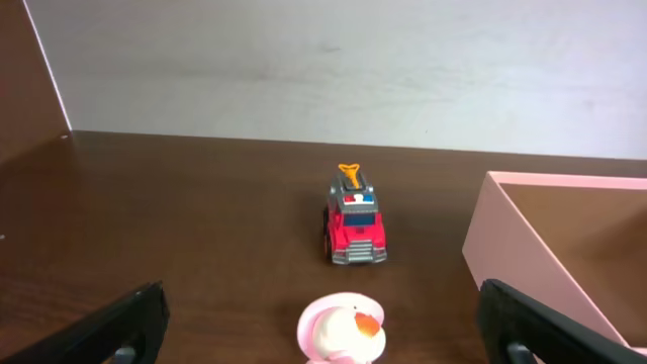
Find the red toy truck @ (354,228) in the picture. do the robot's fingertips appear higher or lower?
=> The robot's fingertips are lower in the picture.
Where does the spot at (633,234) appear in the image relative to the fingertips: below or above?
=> The spot at (633,234) appears above the fingertips in the image.
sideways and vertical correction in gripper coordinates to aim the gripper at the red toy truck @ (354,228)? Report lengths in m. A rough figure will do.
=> Go 0.03 meters to the right and 0.12 meters down.
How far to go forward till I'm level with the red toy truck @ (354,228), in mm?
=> About 210 millimeters.
